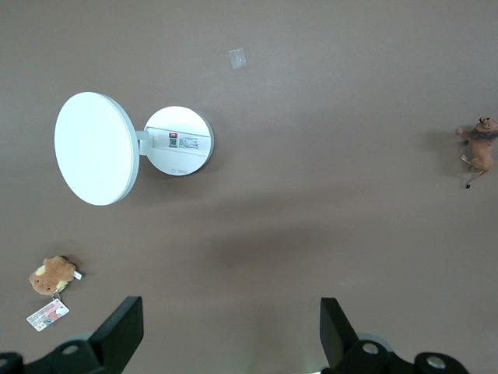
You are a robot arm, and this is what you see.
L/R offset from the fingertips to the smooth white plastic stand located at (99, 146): Left: 15 centimetres
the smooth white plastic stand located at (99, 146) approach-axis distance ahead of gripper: 15 centimetres
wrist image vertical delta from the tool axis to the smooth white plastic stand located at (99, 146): Up: 9 centimetres
